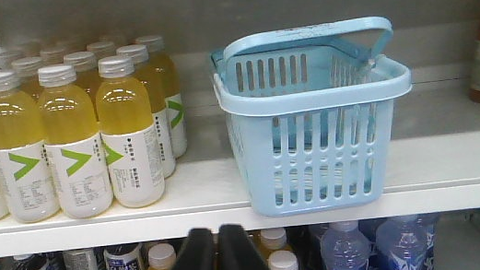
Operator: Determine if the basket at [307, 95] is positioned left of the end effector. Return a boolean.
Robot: False
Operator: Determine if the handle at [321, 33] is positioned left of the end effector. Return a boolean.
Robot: False
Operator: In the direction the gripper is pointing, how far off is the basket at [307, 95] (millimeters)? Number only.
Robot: 316
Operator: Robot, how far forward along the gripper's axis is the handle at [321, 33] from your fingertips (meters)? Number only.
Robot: 0.343
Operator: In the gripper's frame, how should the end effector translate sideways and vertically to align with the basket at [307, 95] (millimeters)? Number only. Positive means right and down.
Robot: (95, 44)
